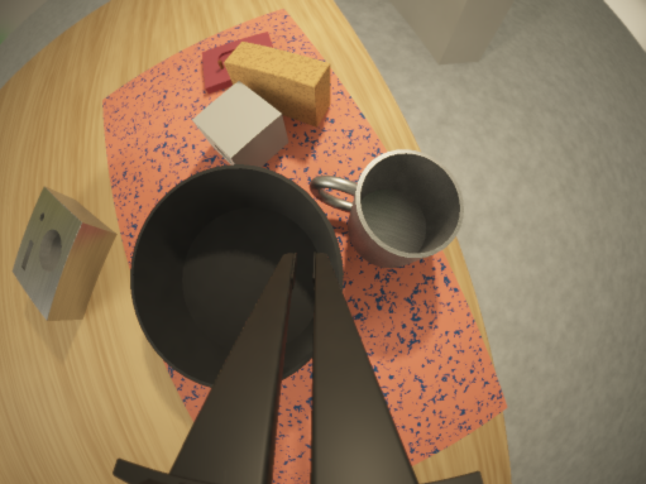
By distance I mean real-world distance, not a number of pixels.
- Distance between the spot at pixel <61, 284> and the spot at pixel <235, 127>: 0.238 meters
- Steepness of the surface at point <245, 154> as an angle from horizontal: 89 degrees
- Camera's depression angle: 80 degrees
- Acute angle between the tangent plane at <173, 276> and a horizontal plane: 76 degrees
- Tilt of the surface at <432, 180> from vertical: 0 degrees
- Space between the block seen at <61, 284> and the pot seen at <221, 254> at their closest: 0.086 meters
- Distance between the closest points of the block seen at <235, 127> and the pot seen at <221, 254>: 0.015 meters
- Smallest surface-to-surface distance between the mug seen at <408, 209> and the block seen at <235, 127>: 0.063 meters
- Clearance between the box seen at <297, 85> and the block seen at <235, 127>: 0.007 meters
